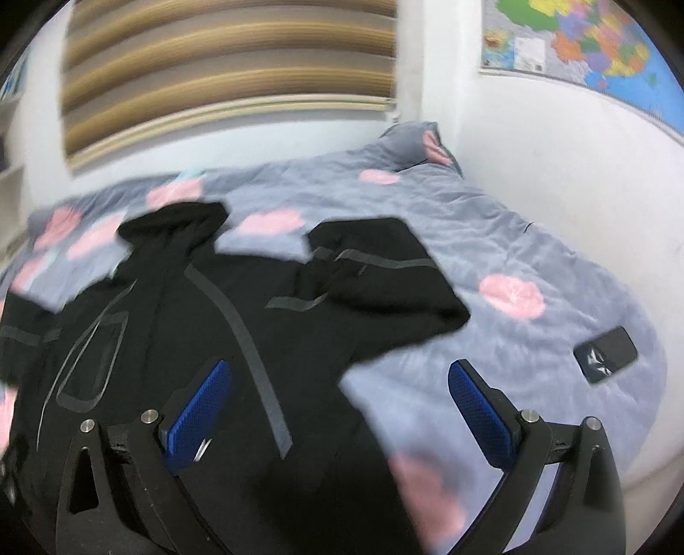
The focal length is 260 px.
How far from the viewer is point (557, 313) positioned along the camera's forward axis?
322 millimetres

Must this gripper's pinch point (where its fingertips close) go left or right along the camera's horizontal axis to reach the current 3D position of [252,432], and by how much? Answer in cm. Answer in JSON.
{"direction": "left", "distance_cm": 8.0}

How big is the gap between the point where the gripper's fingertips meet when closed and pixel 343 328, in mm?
160

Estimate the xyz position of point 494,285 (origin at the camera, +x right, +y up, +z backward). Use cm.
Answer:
(25.5, -0.4, -38.3)

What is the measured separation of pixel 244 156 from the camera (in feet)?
2.72

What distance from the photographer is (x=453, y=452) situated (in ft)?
0.64

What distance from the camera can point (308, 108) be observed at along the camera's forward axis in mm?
765

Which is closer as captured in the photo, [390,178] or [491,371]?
[491,371]

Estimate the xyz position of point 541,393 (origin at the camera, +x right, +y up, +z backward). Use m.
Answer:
(0.246, -0.136, -0.231)

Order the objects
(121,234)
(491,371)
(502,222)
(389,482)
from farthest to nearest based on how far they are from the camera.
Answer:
(502,222) > (121,234) > (491,371) > (389,482)

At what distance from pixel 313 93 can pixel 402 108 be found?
1.113ft

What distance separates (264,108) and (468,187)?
27.60 inches

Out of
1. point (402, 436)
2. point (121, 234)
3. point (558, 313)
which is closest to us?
point (402, 436)

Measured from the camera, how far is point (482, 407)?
7.5 centimetres

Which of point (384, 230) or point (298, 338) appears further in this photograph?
point (384, 230)

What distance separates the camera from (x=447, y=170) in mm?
745

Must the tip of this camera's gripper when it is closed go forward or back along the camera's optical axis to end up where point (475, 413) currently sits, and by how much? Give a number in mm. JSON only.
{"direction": "back", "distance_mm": 49}

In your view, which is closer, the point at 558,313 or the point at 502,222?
the point at 558,313

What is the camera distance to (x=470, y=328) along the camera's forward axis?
31.8cm

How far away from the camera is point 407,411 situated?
23.5 centimetres

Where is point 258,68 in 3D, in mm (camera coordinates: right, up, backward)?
(-273, 711, -615)

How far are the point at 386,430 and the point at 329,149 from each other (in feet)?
3.15

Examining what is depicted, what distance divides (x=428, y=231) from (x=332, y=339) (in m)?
0.35

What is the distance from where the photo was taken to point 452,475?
0.578 feet

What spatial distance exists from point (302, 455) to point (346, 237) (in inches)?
10.29

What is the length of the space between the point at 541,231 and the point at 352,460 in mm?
576

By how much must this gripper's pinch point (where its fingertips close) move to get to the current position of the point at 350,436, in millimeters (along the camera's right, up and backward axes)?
(6, -88, -58)
